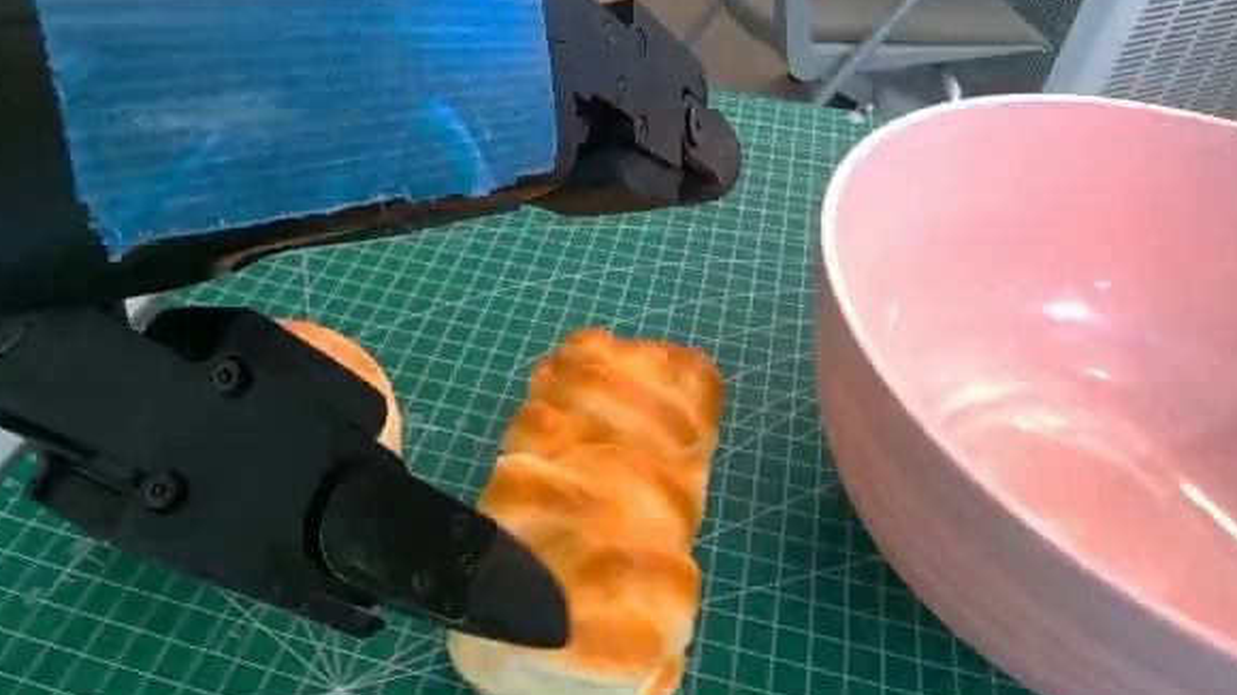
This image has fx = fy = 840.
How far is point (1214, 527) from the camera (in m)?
0.25
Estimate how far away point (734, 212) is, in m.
0.38
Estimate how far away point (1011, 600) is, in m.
0.16
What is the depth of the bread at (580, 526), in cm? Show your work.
Actual size ~ 5.4 cm
Edge pixels: (479, 503), (693, 553)
Size in pixels = sqrt((693 - 479)**2 + (553 - 503)**2) = 220 px
Distance from the camera = focal length * actual size / size in pixels = 840 * 5.4 / 220 = 20.6 cm
